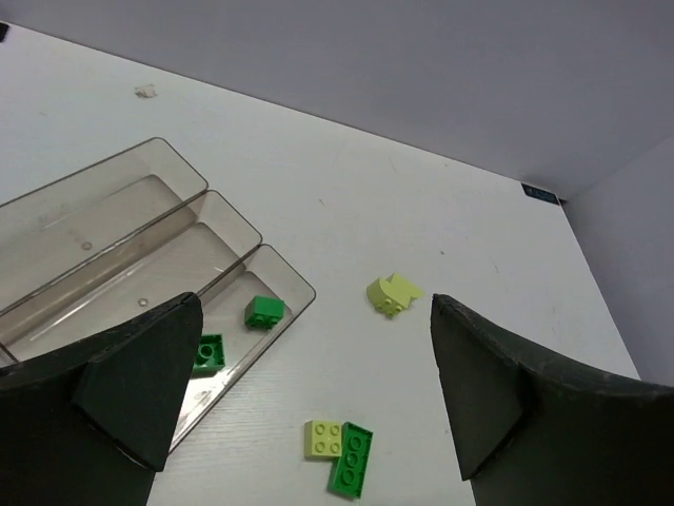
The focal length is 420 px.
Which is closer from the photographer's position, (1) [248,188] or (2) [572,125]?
(1) [248,188]

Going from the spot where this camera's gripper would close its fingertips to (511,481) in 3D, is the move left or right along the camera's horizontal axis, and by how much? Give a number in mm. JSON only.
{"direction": "right", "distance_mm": 42}

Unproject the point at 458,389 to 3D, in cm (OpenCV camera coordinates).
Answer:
(3.6, 3.7, 11.6)

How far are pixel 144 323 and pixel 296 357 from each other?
34.9 centimetres

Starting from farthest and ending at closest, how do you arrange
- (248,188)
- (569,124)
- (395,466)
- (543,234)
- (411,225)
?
(543,234) → (569,124) → (411,225) → (248,188) → (395,466)

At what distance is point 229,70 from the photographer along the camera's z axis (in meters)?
0.568

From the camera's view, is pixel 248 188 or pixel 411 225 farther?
pixel 411 225

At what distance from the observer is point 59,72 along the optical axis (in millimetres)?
484

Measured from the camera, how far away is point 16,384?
6.7 centimetres

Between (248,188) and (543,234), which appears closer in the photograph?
(248,188)

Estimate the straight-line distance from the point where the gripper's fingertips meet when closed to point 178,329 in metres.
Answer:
0.047

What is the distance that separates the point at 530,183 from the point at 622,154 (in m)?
0.175

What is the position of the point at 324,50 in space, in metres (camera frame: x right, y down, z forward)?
(-0.006, -0.280, 0.557)

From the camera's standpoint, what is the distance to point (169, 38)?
0.519 m

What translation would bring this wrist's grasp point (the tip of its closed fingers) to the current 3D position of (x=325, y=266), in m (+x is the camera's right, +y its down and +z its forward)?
(0.001, -0.005, 0.373)

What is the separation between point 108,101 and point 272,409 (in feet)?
1.336

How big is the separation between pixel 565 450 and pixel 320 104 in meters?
0.631

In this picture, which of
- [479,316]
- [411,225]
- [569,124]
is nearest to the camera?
[479,316]

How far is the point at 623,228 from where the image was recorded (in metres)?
0.828

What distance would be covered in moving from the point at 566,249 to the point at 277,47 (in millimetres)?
651

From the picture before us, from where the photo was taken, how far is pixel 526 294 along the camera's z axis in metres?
0.680

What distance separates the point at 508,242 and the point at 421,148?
8.96 inches

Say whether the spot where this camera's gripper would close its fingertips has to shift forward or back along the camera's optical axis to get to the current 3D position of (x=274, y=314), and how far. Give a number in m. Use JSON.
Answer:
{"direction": "forward", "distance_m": 0.272}

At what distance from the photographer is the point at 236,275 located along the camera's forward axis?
0.459 m

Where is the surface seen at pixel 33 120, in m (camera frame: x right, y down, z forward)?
(-0.319, -0.147, 0.440)

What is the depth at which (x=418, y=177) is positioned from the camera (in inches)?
27.51

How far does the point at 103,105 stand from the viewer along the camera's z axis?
1.606 ft
